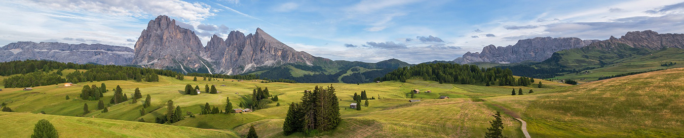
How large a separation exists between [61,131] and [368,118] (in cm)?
4731

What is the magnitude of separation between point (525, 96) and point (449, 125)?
31.6 metres

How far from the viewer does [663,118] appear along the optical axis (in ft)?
120

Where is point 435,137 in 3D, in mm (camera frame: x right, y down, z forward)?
(14165, 10326, 41875)

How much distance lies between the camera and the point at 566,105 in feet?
158

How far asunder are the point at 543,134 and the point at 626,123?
35.4ft

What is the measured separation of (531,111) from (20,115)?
81958 millimetres

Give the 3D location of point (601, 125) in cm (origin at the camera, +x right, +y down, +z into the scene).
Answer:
(3675, 801, 3919)

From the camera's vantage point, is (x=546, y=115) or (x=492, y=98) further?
(x=492, y=98)

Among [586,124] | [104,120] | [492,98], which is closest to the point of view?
[586,124]

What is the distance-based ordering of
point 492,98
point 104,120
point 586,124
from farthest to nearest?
point 492,98 → point 104,120 → point 586,124

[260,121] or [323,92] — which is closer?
[323,92]

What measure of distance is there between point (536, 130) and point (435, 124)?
14.7 meters

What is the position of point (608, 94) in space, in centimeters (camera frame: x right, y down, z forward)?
(4607, 443, 4781)

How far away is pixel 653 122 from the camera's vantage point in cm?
3653

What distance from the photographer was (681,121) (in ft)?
115

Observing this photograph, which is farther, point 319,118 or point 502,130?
point 319,118

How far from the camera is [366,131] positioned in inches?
1960

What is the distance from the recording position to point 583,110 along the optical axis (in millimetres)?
44688

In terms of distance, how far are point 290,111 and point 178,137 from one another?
2077cm

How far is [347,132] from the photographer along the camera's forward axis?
173ft

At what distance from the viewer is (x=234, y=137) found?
62.2m

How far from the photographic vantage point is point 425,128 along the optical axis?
46.6m
